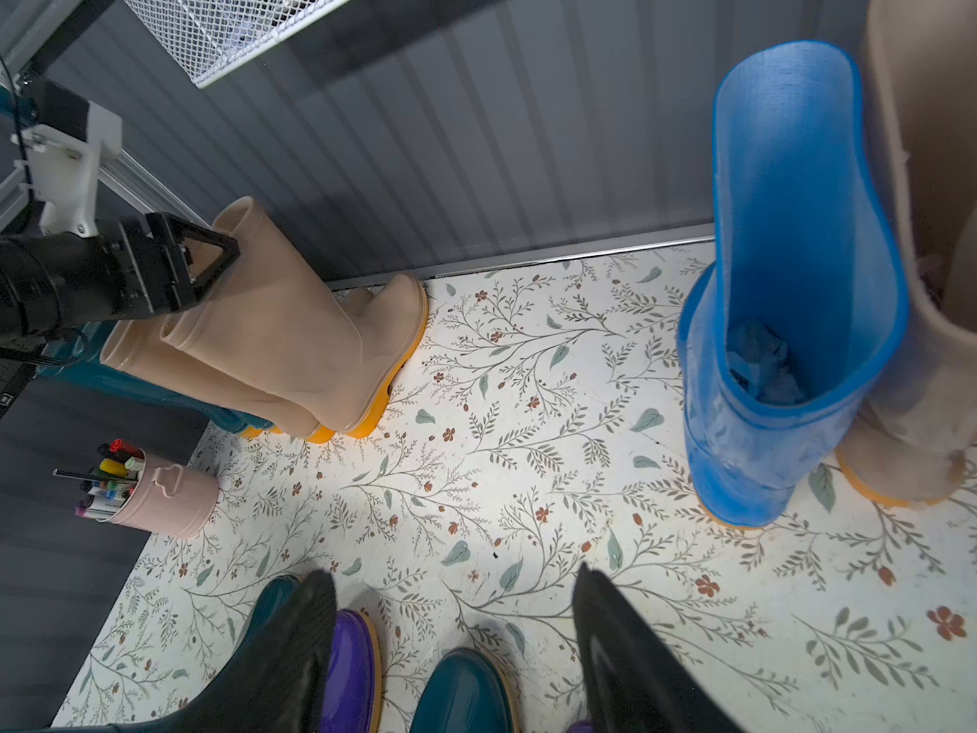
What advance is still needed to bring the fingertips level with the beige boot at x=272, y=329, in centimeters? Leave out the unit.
31.3
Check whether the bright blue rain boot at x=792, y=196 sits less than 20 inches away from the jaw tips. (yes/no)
yes
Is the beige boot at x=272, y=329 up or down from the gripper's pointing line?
down
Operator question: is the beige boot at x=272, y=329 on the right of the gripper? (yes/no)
no
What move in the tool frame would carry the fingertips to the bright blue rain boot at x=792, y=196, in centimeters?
16.5 right, 6.4 up, 15.6 forward
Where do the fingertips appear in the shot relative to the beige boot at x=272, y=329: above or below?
below
